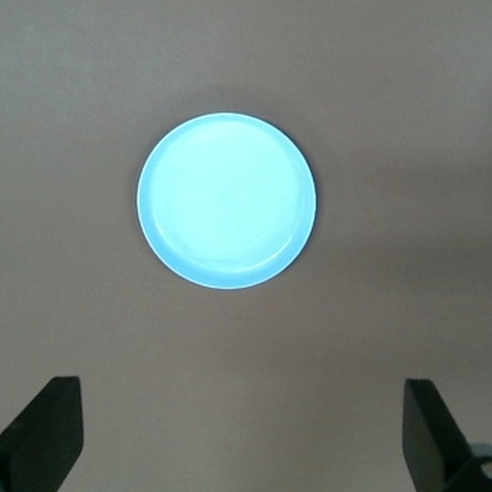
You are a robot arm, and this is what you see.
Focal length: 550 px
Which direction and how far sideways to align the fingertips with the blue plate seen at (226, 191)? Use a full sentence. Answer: Seen from the wrist camera, the blue plate seen at (226, 191) is offset from the fingertips by 0.044 m to the left.
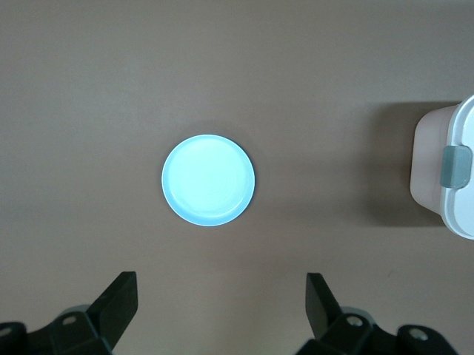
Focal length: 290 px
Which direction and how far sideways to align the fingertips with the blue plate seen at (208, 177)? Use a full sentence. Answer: Seen from the wrist camera, the blue plate seen at (208, 177) is offset from the fingertips by 0.054 m to the left.
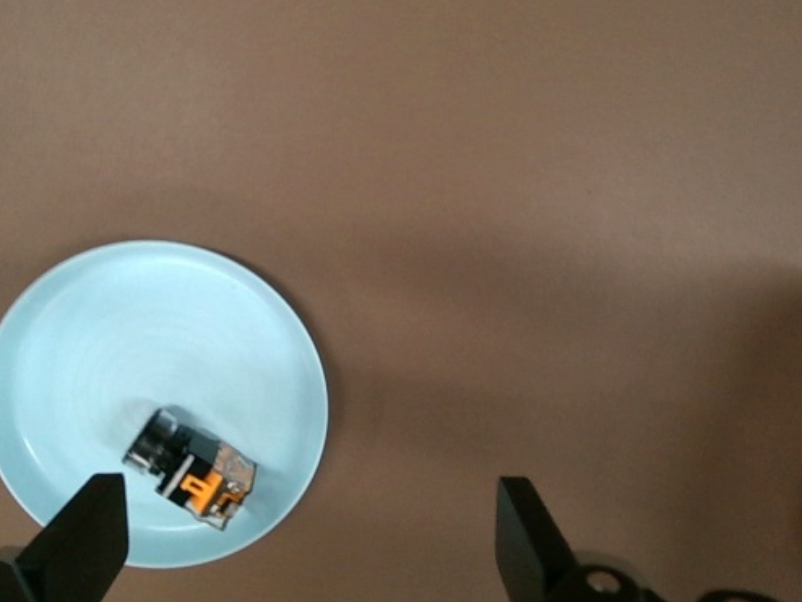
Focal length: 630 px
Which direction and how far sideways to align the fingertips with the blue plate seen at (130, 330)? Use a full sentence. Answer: Seen from the wrist camera, the blue plate seen at (130, 330) is offset from the fingertips by 0.112 m to the left.
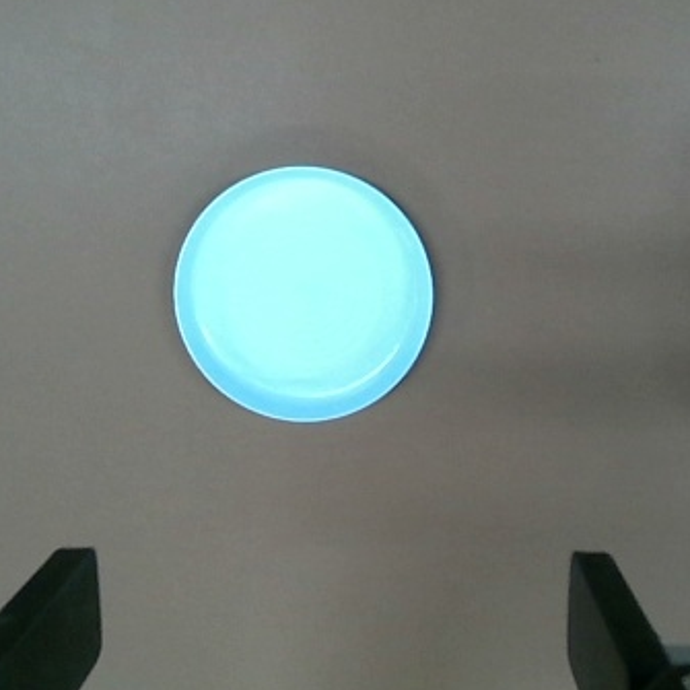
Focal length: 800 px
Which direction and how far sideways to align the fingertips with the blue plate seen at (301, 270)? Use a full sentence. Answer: Seen from the wrist camera, the blue plate seen at (301, 270) is offset from the fingertips by 0.050 m to the left.
